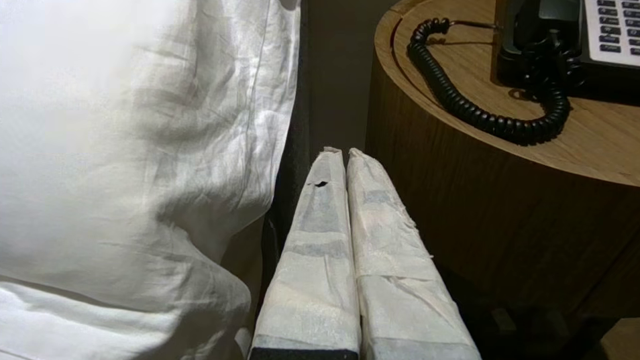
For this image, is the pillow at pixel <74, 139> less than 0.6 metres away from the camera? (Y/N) Y
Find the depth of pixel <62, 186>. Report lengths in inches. 9.2 inches from the camera.
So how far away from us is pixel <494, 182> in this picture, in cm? Roughly 34.0 centimetres from the viewpoint.
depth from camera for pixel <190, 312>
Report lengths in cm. Its depth is about 25.7 centimetres.
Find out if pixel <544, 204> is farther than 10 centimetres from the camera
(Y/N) Y
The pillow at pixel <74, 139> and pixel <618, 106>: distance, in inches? They're about 16.1 inches apart.
